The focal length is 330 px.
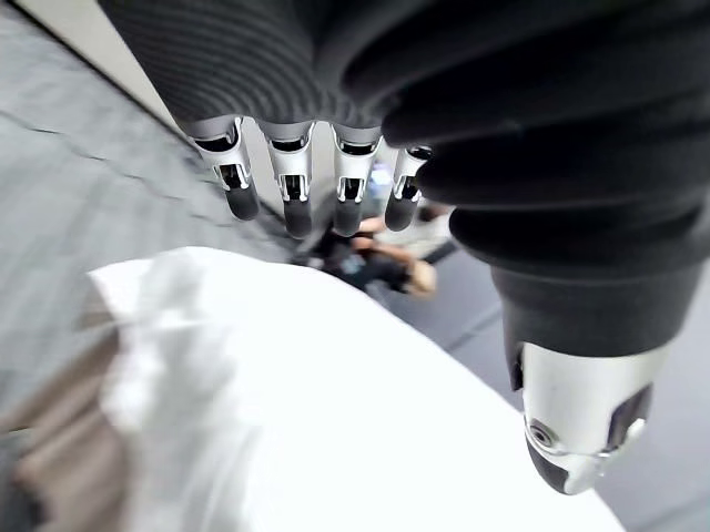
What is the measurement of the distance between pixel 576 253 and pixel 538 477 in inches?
7.82

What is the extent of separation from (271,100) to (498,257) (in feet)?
0.213

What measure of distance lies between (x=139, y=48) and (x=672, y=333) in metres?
0.123

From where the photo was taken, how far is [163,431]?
0.614 ft

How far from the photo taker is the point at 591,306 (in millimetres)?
64

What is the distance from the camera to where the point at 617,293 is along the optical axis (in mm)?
60

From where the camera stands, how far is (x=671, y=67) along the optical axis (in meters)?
0.039

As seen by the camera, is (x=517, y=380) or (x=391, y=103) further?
(x=517, y=380)

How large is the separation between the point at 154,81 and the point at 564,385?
122mm

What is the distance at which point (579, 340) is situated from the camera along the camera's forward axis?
0.229ft

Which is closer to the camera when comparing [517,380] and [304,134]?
[517,380]

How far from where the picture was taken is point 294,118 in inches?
3.53

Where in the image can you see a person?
[382, 249]

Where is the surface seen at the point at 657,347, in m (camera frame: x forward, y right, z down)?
(0.067, 0.059, 0.014)

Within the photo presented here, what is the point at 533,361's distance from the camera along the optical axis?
3.23 inches

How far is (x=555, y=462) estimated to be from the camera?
3.97 inches

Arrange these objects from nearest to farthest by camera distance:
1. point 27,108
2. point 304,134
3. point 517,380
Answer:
point 517,380, point 304,134, point 27,108

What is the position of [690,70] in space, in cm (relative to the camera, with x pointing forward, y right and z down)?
(4.0, 4.0, -2.5)
